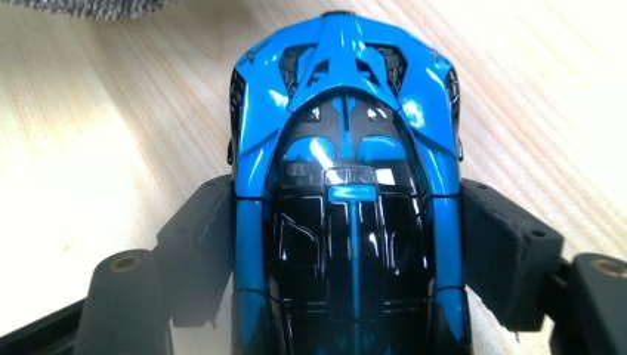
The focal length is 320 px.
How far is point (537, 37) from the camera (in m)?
0.136
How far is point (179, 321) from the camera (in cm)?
6.7
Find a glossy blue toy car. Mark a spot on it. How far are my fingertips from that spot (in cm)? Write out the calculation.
Where the fingertips would meet: at (338, 195), depth ~ 11.2 cm
Glossy blue toy car: at (345, 148), depth ~ 7.8 cm
Ahead = object depth - fingertip depth = 7.8 - 11.2 = -3.4 cm
Right of the fingertips ~ -0.1 cm
Down from the fingertips ~ -1.3 cm
Total distance = sqrt(ahead**2 + right**2 + down**2) = sqrt((-3.4)**2 + (-0.1)**2 + (-1.3)**2) = 3.6 cm
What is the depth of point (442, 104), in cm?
8.1
